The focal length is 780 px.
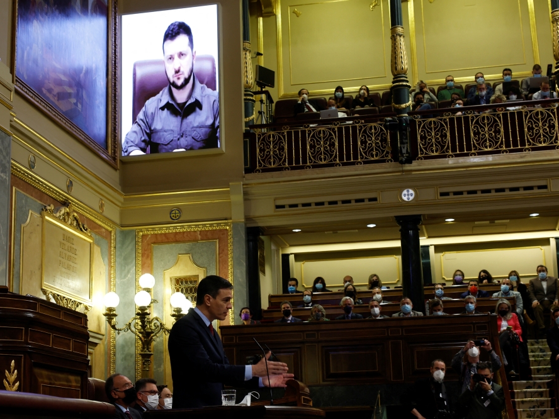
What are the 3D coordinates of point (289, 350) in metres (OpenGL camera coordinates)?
(0.13, -1.73, -9.51)

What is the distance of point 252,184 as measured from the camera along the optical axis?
40.2 feet

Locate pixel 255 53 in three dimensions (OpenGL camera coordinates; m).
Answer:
(-0.48, 3.15, -15.71)

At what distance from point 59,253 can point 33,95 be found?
6.49ft

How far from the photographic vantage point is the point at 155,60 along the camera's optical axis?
1275 cm

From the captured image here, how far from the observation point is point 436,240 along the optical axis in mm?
15057

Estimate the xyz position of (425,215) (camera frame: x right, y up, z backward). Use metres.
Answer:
(2.29, -0.09, -12.10)

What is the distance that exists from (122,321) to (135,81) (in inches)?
153

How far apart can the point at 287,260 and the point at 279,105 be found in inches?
123

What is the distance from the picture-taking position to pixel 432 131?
12022 millimetres

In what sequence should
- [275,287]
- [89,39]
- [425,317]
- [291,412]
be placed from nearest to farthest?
[291,412]
[425,317]
[89,39]
[275,287]

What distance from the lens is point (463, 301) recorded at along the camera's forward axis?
11352 mm

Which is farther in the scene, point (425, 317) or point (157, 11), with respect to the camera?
point (157, 11)

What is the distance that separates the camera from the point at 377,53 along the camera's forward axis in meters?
16.4

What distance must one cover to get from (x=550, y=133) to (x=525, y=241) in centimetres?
373

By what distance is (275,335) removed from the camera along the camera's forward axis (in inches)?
378

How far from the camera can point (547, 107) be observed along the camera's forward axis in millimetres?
11866

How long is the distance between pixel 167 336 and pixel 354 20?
8.37 metres

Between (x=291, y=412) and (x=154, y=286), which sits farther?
(x=154, y=286)

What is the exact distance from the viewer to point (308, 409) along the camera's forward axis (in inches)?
129

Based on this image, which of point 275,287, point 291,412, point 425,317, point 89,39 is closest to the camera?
point 291,412

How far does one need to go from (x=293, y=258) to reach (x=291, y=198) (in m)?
3.39
